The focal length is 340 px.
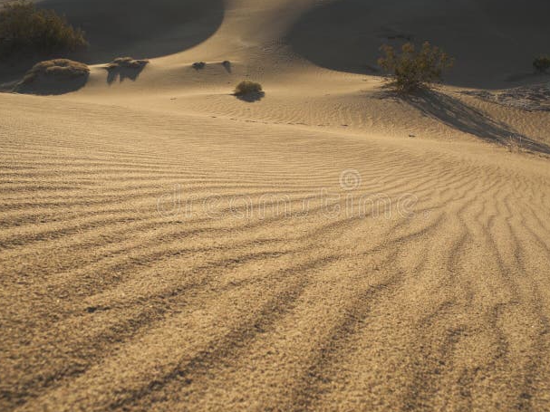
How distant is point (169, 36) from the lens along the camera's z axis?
22.2m

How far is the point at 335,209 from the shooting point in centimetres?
282

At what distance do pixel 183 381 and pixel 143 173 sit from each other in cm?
212

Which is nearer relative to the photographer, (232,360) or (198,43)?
(232,360)

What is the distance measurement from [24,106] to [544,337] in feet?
22.1

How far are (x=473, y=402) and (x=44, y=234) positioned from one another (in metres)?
1.91

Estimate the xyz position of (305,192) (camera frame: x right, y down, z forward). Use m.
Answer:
(0.30, -0.13, 3.19)

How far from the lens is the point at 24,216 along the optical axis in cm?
178

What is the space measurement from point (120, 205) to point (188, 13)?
2751cm

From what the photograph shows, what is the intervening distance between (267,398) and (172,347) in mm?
364

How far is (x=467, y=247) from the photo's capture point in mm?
2377

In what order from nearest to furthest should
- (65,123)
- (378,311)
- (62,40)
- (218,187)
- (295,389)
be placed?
(295,389) < (378,311) < (218,187) < (65,123) < (62,40)

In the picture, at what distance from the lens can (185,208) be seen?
7.58ft

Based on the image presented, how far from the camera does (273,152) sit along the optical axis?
16.5 ft

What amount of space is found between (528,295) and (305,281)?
126 centimetres

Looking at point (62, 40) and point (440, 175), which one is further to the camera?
point (62, 40)

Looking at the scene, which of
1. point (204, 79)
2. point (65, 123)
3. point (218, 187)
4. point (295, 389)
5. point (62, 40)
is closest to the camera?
point (295, 389)

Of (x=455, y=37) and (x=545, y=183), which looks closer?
(x=545, y=183)

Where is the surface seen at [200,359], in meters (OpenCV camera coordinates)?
(-0.24, 0.51, 1.17)

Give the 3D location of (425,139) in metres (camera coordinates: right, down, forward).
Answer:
(3.75, -1.65, 8.15)

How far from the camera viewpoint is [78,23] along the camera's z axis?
22.1 m

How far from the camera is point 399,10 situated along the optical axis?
21.8 metres

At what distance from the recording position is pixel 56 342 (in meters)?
1.13
